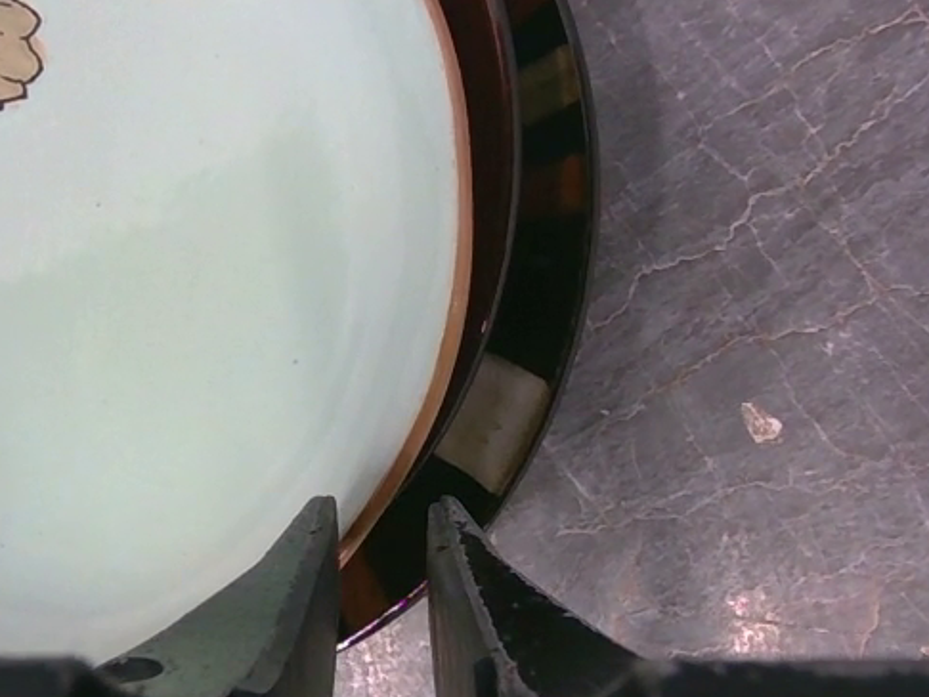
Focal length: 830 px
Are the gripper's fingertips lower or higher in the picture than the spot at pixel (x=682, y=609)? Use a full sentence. The gripper's fingertips are higher in the picture.
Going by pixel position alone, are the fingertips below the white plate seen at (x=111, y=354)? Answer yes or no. Yes.
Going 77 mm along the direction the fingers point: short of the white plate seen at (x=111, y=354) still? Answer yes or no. no
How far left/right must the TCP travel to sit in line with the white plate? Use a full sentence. The left-right offset of the white plate with respect to the end effector is 61 mm left.
